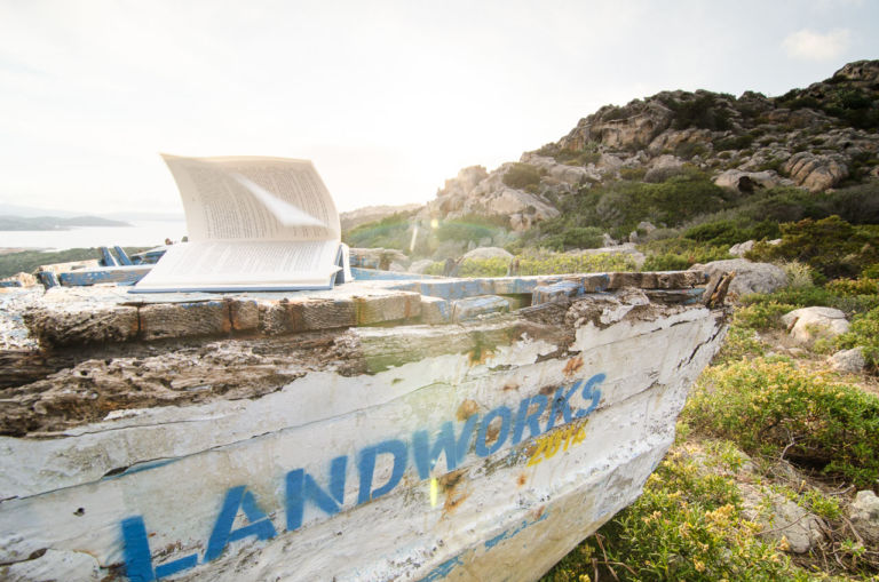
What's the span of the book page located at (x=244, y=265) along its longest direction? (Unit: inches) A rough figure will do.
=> roughly 8 in
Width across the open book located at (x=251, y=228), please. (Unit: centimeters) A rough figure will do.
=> roughly 19 cm
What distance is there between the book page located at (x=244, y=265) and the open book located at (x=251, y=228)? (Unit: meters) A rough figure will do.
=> roughly 0.08 m
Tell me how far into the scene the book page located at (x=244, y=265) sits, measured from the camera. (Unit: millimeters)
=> roughly 418 mm
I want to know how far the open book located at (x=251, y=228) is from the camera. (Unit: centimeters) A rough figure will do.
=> roughly 47 cm
